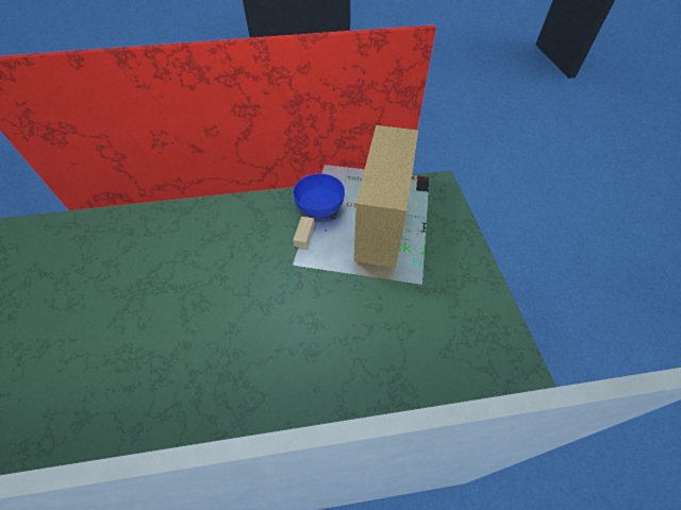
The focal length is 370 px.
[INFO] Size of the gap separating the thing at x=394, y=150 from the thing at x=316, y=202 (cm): 6
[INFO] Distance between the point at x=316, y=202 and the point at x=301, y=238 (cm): 14
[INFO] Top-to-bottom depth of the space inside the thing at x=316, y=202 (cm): 4
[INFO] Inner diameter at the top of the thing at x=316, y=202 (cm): 13
